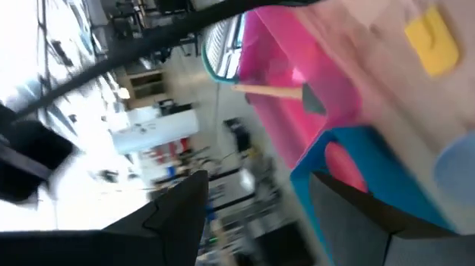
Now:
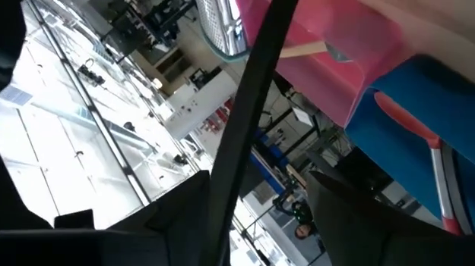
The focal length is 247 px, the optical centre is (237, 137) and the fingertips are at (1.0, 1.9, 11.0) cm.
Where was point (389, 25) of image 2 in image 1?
[354, 93]
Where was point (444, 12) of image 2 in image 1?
[392, 94]
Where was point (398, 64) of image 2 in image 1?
[351, 126]
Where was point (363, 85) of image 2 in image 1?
[321, 130]
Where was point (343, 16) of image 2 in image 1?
[325, 74]
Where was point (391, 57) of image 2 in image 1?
[349, 117]
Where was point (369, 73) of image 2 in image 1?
[330, 120]
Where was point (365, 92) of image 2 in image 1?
[321, 136]
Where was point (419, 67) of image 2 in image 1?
[366, 132]
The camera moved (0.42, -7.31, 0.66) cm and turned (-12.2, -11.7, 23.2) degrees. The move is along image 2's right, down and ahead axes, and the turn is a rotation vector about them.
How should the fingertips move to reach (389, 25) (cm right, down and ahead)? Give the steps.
Same point in image 1: (354, 93)
Lens distortion: small
Corrected for the turn = (354, 93) rotated by (12.2, 11.7, -23.2) degrees = (390, -38)
Disparity in y = -38 − 25 = -63 px
Pixels from centre = -38 − 137 = -175 px
Depth = (focal length × move down − pixels from centre × move ahead) / disparity = (247 × (-7.31) − (-175) × 0.66) / (-63) = (-1805.57 − (-115.5)) / (-63) = -1690.07 / (-63) = 26.8 cm
Right of the camera ≈ 16.8 cm
Down from the camera ≈ -12.4 cm
Offset = (right, down, depth) − fingertips = (16.8, -12.4, 26.8) − (1.0, 1.9, 11.0) = (15.8, -14.3, 15.8) cm
If I closed now, would that point be between the fingertips? no
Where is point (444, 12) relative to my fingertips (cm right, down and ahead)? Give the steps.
Same point in image 1: (392, 94)
Lens distortion: small
Corrected for the turn = (392, 94) rotated by (12.2, 11.7, -23.2) degrees = (442, -63)
Disparity in y = -63 − 12 = -75 px
Pixels from centre = -63 − 137 = -200 px
Depth = (focal length × move down − pixels from centre × move ahead) / disparity = (247 × (-7.31) − (-200) × 0.66) / (-75) = (-1805.57 − (-132)) / (-75) = -1673.57 / (-75) = 22.3 cm
Right of the camera ≈ 18.9 cm
Down from the camera ≈ -11.5 cm
Offset = (right, down, depth) − fingertips = (18.9, -11.5, 22.3) − (1.0, 1.9, 11.0) = (17.9, -13.4, 11.3) cm
If I closed now, would that point be between the fingertips? no
